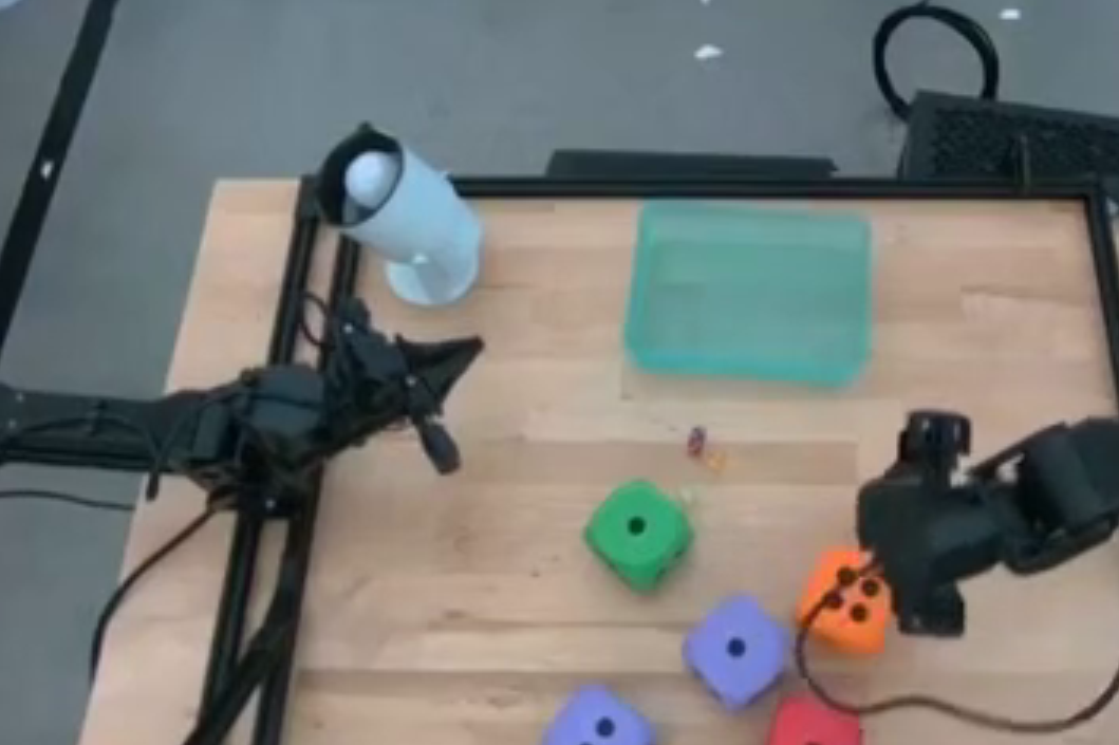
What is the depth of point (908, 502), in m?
0.768
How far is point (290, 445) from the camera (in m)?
0.820
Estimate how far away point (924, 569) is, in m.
0.674
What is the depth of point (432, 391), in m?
0.900
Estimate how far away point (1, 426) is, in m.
0.820
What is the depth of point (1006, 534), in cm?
67.9
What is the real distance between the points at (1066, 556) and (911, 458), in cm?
18.9
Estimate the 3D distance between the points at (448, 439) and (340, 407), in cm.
9.8
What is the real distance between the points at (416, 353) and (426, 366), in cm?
2.9
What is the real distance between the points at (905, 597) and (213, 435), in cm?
58.5
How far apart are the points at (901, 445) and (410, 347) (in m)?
0.446
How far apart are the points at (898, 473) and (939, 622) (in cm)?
13.0
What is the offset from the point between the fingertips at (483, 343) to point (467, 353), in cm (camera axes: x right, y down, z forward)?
-1.1, 0.9, -1.6
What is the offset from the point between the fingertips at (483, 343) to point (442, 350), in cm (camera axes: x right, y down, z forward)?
-3.3, 0.6, -2.3
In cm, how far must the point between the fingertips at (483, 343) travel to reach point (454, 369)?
4.2
